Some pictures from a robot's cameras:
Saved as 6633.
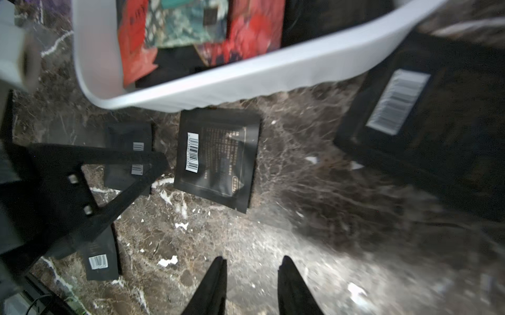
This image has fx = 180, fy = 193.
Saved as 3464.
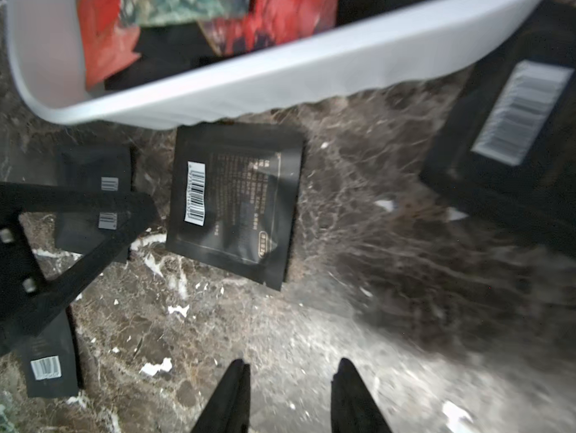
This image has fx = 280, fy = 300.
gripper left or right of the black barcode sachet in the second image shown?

left

